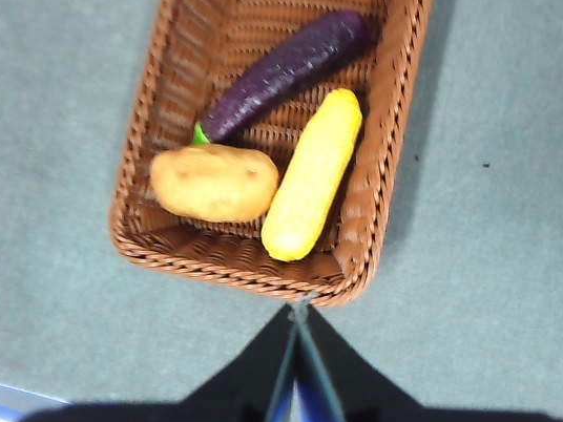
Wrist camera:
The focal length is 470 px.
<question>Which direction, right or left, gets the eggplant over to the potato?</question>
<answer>Left.</answer>
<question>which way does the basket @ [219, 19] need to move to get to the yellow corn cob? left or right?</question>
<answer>Right.</answer>
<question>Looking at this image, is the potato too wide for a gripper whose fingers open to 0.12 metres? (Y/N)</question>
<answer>N.</answer>
